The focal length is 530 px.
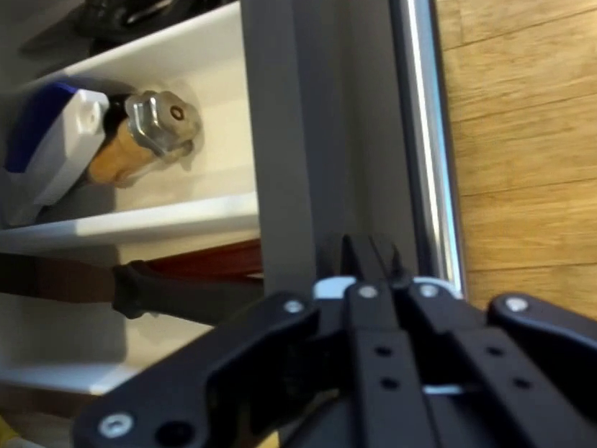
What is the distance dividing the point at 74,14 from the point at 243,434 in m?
0.317

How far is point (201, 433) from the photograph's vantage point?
86 mm

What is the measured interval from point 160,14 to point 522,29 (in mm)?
824

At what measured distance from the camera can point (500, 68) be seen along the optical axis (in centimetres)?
95.2

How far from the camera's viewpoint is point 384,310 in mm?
123

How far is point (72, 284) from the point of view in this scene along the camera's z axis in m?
0.337

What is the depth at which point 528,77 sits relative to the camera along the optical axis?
933 mm

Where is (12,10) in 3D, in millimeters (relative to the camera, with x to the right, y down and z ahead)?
(-202, -151, 360)

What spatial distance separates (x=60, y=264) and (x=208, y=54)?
16.8cm

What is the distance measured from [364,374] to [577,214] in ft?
3.034

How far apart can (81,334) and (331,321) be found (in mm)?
279

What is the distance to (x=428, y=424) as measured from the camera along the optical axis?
79 millimetres

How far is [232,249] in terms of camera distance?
28.6 centimetres

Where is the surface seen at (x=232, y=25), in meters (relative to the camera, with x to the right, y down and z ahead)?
(-0.035, -0.104, 0.275)

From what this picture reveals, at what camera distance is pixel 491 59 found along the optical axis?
3.148 ft

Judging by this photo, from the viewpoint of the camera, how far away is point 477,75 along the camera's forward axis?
971mm

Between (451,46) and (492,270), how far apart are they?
416 mm

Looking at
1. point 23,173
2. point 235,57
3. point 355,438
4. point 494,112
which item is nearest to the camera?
point 355,438

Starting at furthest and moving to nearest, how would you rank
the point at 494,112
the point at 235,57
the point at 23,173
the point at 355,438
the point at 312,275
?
the point at 494,112
the point at 23,173
the point at 235,57
the point at 312,275
the point at 355,438

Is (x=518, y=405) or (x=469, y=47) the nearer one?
(x=518, y=405)

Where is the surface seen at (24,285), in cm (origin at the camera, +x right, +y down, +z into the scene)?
(-18.2, 4.1, 34.2)

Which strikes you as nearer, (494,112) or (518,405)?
(518,405)

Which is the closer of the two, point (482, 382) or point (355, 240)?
point (482, 382)
